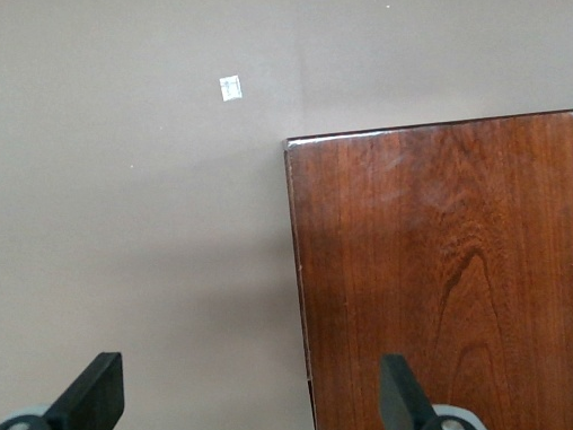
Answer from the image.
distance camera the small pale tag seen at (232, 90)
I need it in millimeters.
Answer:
564
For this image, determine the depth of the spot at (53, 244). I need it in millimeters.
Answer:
587
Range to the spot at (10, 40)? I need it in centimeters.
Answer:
54.3
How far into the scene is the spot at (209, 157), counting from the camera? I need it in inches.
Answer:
22.7
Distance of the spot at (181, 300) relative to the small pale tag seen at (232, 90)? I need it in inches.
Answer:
11.5
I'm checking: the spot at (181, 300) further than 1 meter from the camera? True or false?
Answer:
False.
